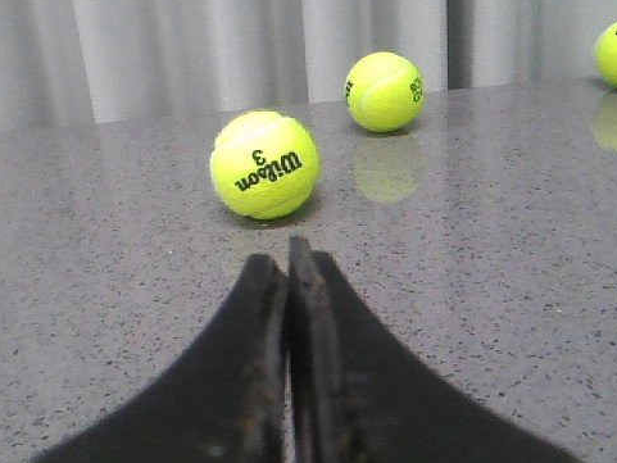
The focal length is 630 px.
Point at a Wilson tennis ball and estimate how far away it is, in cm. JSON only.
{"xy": [266, 166], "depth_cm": 36.5}
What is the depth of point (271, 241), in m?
0.37
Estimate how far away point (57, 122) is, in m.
0.69
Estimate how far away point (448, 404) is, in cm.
6.9
